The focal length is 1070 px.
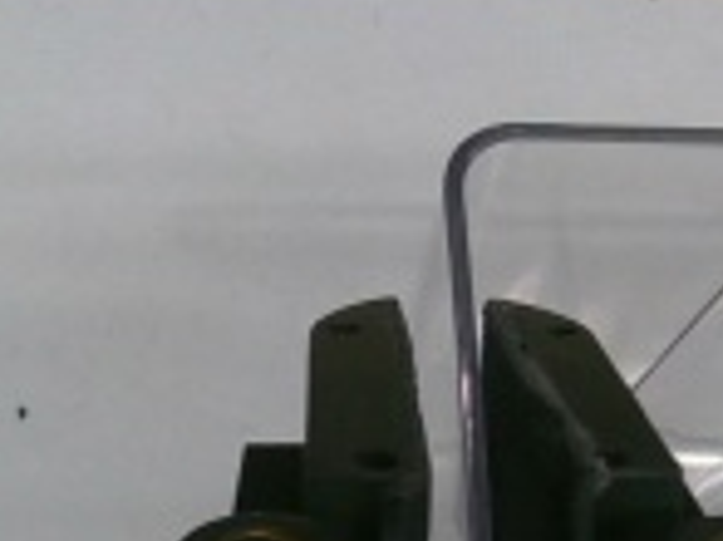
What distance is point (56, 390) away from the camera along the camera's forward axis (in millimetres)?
202

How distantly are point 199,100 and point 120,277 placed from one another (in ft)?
0.145

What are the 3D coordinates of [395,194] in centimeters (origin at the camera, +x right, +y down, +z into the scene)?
(0.7, -1.5, 22.6)

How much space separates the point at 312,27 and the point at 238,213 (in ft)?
0.164

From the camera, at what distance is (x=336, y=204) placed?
0.224 m

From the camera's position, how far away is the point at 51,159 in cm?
22.4

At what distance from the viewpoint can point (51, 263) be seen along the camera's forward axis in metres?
0.214

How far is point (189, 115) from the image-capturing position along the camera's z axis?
9.10 inches

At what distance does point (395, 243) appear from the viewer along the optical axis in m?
0.221

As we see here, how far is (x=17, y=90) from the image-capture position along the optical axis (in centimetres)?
23.1

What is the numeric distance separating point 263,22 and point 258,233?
53 mm

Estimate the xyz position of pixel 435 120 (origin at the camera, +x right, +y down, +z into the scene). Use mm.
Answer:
(16, -32, 235)

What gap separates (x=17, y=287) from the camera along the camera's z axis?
0.691 ft

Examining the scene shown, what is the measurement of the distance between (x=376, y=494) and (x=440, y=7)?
7.29 inches

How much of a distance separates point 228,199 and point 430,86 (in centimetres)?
5.2

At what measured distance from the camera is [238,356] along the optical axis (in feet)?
0.680

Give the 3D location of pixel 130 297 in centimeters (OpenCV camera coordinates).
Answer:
(-4.6, 0.6, 21.1)
